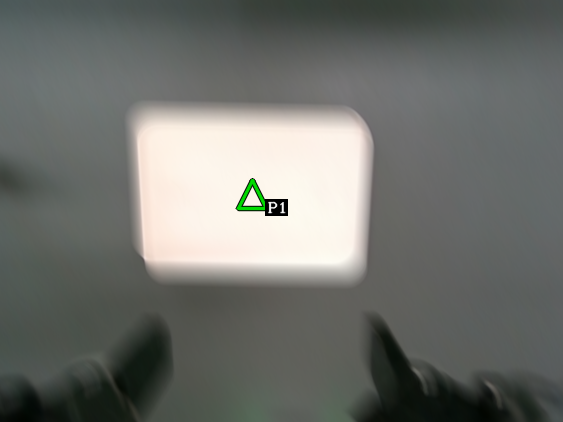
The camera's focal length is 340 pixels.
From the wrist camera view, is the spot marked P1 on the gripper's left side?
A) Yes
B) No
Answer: A
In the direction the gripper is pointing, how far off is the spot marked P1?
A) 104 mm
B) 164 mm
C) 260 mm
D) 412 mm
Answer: D
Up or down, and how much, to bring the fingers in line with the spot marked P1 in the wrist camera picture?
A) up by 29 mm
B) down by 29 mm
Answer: A
